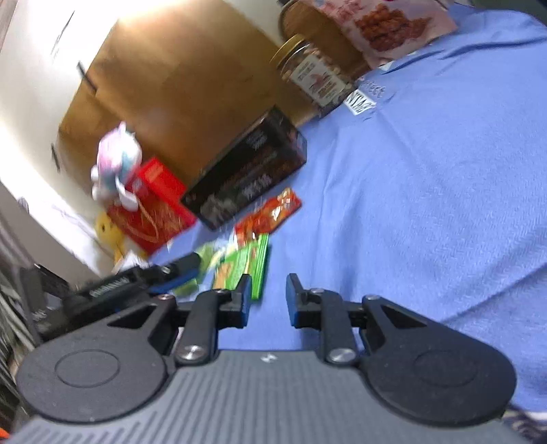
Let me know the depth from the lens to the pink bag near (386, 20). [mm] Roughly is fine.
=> The pink bag near (386, 20) is at a depth of 287 mm.
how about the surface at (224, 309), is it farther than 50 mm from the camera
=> Yes.
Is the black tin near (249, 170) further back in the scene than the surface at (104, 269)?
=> No.
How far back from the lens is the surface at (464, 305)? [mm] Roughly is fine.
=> The z-distance from the camera to the surface at (464, 305) is 94 mm.
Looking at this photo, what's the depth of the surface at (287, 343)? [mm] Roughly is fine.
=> The surface at (287, 343) sits 165 mm from the camera.
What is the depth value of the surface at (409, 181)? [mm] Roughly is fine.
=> Relative to the camera, the surface at (409, 181) sits at a depth of 172 mm.
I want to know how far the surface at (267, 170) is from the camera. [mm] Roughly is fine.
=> The surface at (267, 170) has a depth from the camera of 352 mm.
